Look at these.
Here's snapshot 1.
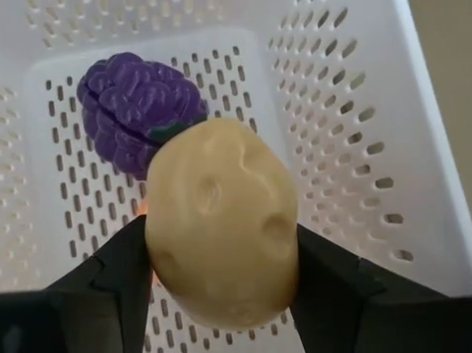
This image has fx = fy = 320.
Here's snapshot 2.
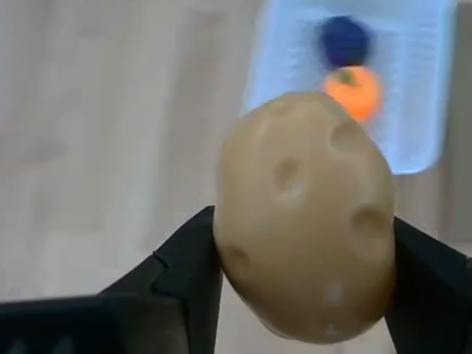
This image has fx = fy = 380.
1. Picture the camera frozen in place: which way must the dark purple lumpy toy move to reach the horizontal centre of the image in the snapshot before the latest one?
Right
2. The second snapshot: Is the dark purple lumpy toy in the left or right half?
Right
